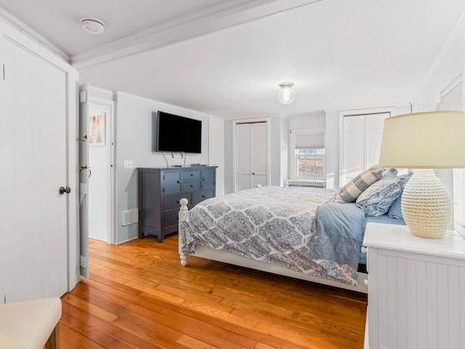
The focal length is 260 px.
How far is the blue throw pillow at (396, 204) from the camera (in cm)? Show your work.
Edges: (403, 174), (395, 219)
Physical size ≈ 38.6 cm
Size in pixels = √((403 - 395)² + (219 - 174)²) = 46 px
Depth = focal length × physical size / size in pixels = 260 × 38.6 / 46 = 218.2 cm
